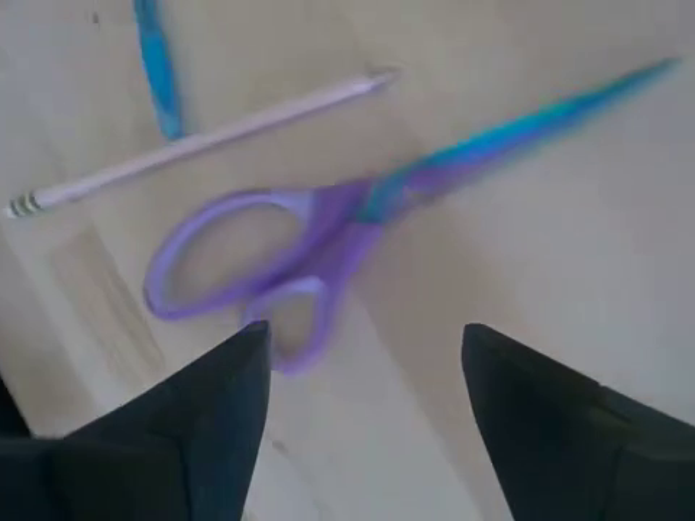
The purple-handled scissors near (300, 261) lies to the gripper's left.
The pale pink pencil near (199, 141) lies roughly 12 cm from the fingertips.
The separation between the fingertips and the blue pen near (154, 71) measures 15 cm.
